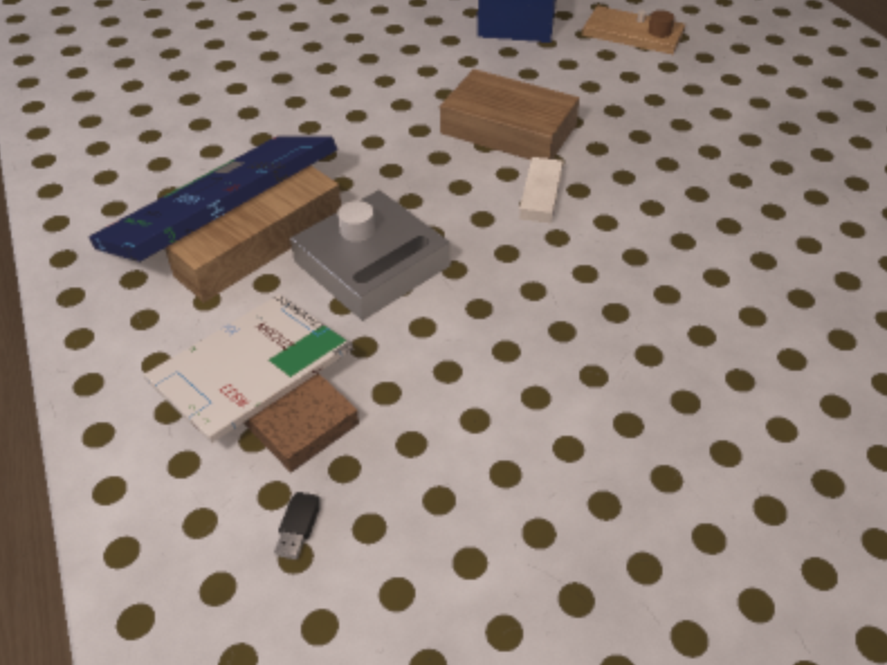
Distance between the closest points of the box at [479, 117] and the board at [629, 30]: 142 mm
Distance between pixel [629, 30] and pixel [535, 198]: 272 mm
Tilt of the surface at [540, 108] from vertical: 90°
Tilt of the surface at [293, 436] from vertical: 89°
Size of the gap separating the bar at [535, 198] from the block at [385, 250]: 71 mm
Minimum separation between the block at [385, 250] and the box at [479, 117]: 108 mm
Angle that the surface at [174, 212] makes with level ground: 25°
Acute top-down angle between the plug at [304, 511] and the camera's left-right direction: 77°
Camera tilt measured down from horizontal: 48°
